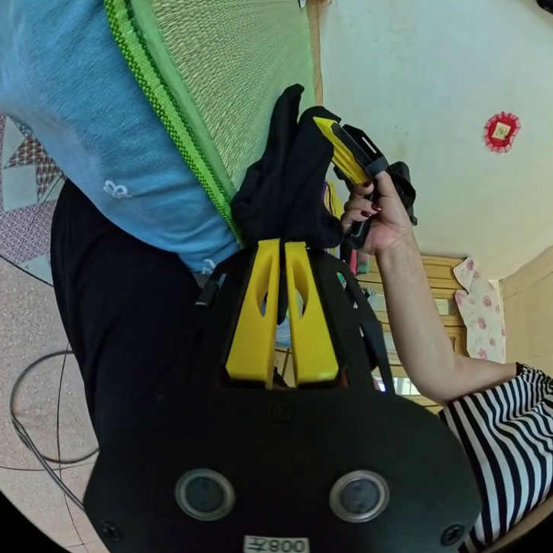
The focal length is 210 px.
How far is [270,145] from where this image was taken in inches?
10.11

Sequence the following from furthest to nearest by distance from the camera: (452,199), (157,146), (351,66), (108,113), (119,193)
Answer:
1. (452,199)
2. (351,66)
3. (119,193)
4. (157,146)
5. (108,113)

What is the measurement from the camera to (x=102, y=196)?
0.159 metres

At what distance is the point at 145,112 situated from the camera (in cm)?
8.9

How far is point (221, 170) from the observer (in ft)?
0.541

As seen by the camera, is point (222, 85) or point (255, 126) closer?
point (222, 85)

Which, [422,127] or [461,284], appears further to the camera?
[461,284]

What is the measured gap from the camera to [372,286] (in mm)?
2217

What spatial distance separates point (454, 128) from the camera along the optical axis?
34.83 inches

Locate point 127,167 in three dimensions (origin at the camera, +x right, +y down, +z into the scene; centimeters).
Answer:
(-10.9, -7.5, 12.0)

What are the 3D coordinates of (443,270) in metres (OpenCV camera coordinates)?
(2.011, -0.019, 2.140)

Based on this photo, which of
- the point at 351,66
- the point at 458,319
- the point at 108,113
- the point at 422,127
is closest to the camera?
the point at 108,113

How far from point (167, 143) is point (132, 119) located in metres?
0.029

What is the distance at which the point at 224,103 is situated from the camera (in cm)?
14.8

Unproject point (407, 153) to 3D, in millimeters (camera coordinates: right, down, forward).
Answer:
(939, -853, 1196)

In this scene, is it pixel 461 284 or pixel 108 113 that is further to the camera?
pixel 461 284

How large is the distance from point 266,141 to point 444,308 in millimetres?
2665

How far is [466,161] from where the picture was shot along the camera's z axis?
1052 millimetres

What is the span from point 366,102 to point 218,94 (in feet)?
4.389

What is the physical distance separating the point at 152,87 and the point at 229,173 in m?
0.106

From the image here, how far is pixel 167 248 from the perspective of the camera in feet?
0.777

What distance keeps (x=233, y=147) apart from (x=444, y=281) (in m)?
2.795

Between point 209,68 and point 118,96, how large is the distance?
81mm
